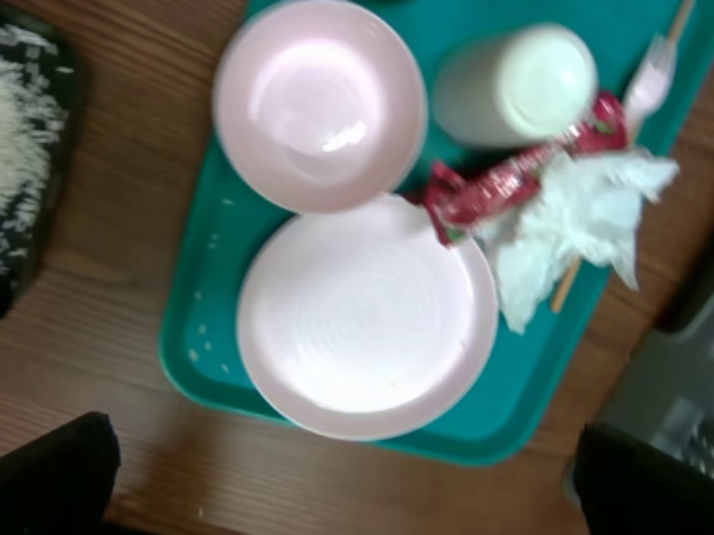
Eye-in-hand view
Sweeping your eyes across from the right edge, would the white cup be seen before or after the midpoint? before
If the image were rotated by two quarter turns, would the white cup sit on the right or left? left
